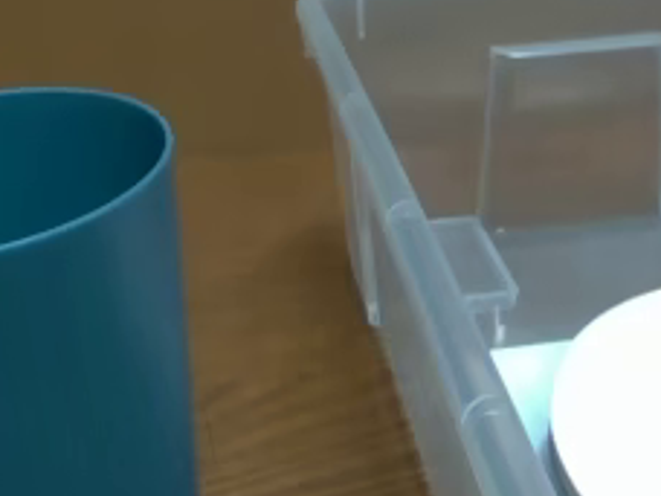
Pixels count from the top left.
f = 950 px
Along the camera's viewing axis, the surface at x=642, y=91 is 48 cm out.
The image puts the surface at x=33, y=311 at a depth of 18 cm.
Comparing the surface at x=656, y=340 and the surface at x=215, y=105, the more distant object is the surface at x=215, y=105.
The estimated depth of the surface at x=105, y=282 from the camera is 19 cm.
The depth of the surface at x=62, y=265 is 18 cm.
The surface at x=642, y=91 and the surface at x=215, y=105 are 27 cm apart.
The camera depth at the surface at x=195, y=245 is 51 cm.
The surface at x=33, y=311 and the surface at x=656, y=340 are 25 cm apart.
